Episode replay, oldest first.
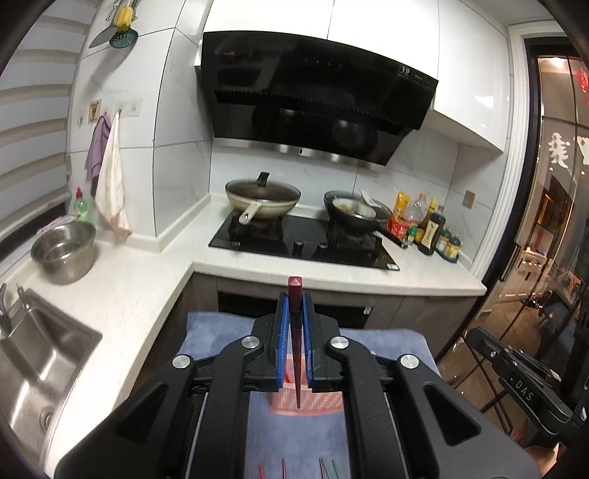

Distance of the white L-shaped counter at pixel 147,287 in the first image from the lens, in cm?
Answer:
52.5 centimeters, roughly.
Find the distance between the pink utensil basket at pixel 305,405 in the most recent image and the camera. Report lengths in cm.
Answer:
It's 34.3 centimeters away.
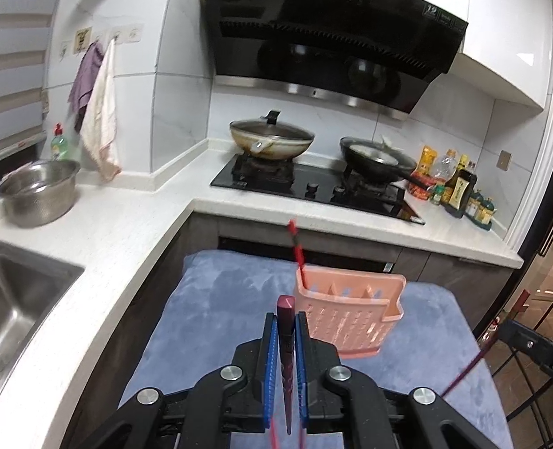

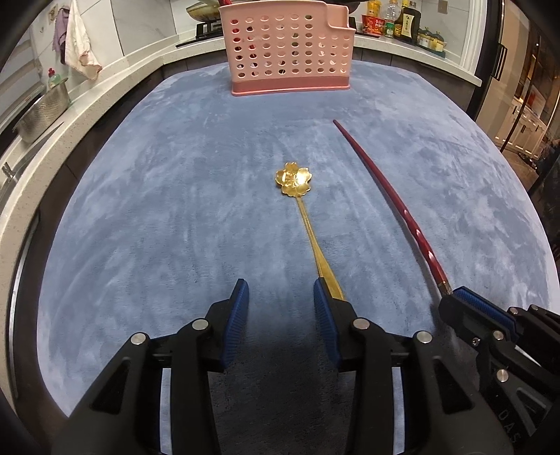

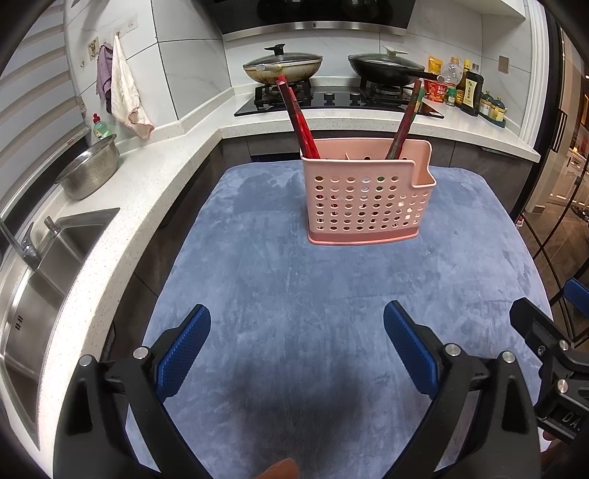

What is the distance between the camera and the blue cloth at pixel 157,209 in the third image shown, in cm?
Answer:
16.4 centimeters.
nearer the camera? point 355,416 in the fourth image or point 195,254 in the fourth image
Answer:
Point 355,416 in the fourth image is the nearer one.
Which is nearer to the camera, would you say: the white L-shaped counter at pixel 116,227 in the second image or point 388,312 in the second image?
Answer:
Pretty sure it's point 388,312 in the second image.
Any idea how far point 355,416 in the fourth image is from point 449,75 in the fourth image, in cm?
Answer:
Estimated: 140.8 centimeters.
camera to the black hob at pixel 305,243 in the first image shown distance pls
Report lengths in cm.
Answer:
Its depth is about 93.8 centimeters.
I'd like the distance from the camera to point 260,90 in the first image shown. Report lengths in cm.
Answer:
Around 70.0 centimeters.
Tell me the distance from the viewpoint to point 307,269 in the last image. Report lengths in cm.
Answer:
I'd say 32.0 centimeters.
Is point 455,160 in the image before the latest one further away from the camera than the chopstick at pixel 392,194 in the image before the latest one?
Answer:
Yes
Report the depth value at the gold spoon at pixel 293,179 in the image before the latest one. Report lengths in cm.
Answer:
About 16.4 centimeters.
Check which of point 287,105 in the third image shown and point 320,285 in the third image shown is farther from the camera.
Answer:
Point 287,105 in the third image shown is deeper.
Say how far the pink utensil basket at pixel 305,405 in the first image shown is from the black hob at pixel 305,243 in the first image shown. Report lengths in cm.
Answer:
Roughly 66.6 centimeters.
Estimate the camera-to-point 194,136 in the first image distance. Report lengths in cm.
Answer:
It's 82.6 centimeters away.
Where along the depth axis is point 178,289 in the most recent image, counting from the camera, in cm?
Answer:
Depth: 31.5 centimeters.
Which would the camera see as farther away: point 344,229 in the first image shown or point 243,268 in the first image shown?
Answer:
It would be point 344,229 in the first image shown.
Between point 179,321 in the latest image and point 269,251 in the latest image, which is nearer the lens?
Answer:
I'd say point 179,321 in the latest image.
